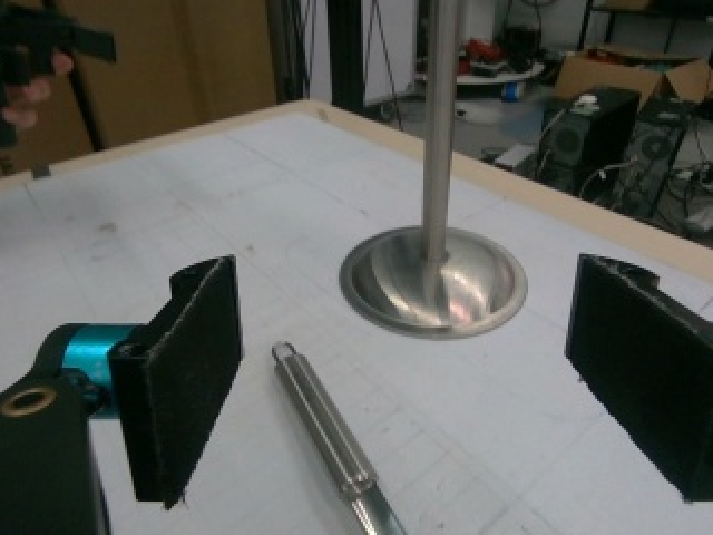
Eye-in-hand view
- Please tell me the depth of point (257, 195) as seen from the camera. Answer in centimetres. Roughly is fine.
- It's roughly 52 centimetres from the lens.
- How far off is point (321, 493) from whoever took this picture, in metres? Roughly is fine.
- About 0.25 metres from the camera.
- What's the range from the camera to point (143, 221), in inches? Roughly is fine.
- About 19 inches.
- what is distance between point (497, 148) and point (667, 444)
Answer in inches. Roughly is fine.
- Straight line: 95 inches.
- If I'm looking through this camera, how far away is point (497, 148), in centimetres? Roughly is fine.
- It's roughly 232 centimetres from the lens.
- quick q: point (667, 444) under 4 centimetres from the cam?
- no
